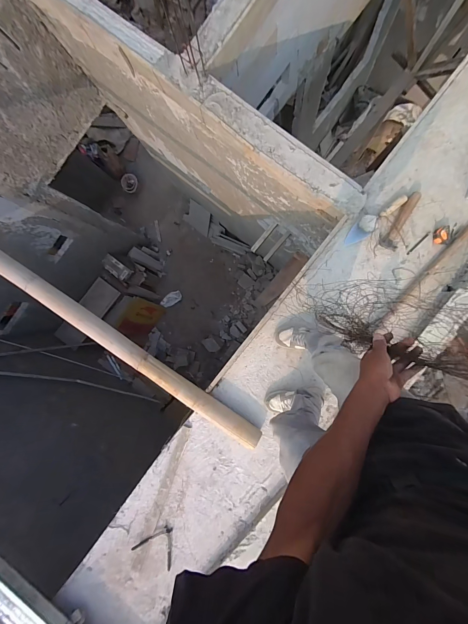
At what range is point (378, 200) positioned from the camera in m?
1.258

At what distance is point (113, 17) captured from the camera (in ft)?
4.581

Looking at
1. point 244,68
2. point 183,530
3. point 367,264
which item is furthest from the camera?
point 244,68

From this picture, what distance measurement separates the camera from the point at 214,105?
4.285ft

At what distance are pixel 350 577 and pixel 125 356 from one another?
131.0 centimetres

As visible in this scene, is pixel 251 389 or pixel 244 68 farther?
pixel 244 68

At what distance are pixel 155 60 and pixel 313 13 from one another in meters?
1.248

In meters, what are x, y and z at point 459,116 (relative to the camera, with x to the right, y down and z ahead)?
(0.961, -0.831, 1.208)

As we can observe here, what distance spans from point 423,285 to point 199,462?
1.352 metres

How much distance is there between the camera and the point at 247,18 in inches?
53.84

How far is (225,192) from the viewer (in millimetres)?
2674

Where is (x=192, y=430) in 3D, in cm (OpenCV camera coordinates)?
(-20.8, 59.7, 142.8)

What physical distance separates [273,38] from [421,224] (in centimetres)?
138.3

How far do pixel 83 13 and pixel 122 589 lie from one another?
2885mm

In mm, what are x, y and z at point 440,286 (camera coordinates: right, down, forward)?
(900, -110, 1241)

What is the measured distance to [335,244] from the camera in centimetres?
128.4

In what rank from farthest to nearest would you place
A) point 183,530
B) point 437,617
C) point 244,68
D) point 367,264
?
1. point 244,68
2. point 183,530
3. point 367,264
4. point 437,617

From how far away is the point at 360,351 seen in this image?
0.555 metres

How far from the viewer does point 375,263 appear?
127.1 cm

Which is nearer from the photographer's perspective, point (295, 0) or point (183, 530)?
point (183, 530)

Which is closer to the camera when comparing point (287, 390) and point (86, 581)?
point (287, 390)

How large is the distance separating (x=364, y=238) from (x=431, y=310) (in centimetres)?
42.3

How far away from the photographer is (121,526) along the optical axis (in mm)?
1494
